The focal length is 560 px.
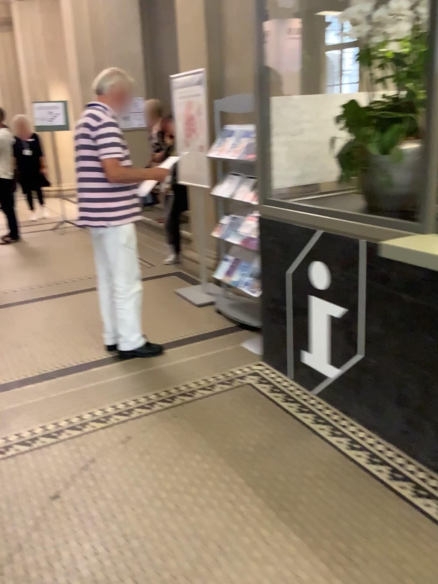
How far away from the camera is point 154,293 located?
4921 millimetres

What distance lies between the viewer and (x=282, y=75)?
3.81 m

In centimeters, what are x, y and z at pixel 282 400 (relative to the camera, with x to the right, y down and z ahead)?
(34, 58, 299)

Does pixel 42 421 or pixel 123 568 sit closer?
pixel 123 568

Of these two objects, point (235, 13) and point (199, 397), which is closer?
point (199, 397)

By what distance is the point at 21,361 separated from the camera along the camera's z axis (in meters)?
3.69

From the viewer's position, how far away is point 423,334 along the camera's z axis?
2275 mm

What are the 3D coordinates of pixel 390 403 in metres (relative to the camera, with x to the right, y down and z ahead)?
(0.77, 0.50, 2.52)

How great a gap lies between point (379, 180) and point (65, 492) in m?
1.99

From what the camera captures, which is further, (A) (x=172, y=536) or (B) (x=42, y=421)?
(B) (x=42, y=421)

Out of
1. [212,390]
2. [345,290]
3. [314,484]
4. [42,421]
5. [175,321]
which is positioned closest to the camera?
[314,484]

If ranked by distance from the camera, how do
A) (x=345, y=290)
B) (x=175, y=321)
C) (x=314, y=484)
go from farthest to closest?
(x=175, y=321) > (x=345, y=290) > (x=314, y=484)

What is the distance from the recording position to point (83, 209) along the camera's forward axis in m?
3.31

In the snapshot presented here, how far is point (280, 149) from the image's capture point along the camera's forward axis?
3160 mm

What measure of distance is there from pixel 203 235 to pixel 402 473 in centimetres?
261

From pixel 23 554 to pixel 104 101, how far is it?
7.90ft

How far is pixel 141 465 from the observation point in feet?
8.21

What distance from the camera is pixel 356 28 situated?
255cm

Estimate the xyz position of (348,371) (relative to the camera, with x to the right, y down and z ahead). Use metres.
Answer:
(0.63, 0.39, 2.76)

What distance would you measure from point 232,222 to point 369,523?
8.37ft

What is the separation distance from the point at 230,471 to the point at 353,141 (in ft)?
5.52

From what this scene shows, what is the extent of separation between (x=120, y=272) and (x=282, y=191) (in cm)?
114

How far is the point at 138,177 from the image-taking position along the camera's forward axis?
10.8 ft
